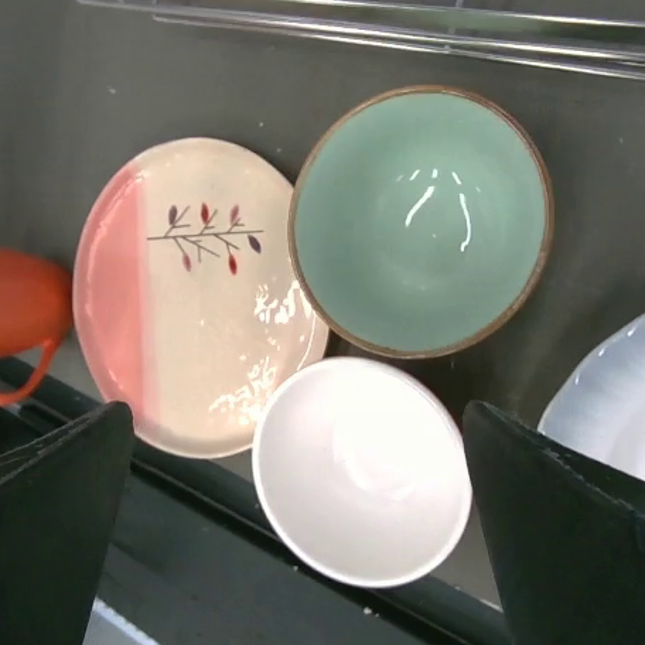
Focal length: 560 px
Q1. which way does the cup located at x=359, y=468 need to move to get to the pink-and-cream twig plate located at x=195, y=320? left or right?
A1. Left

Q2. Which lateral direction increases the gripper's distance from the mint green bowl located at x=422, y=207?
A2. Left

Q3. If the pink-and-cream twig plate located at x=195, y=320 were slid to the cup located at x=359, y=468, which way would it move in the image, down or up?
A3. Down

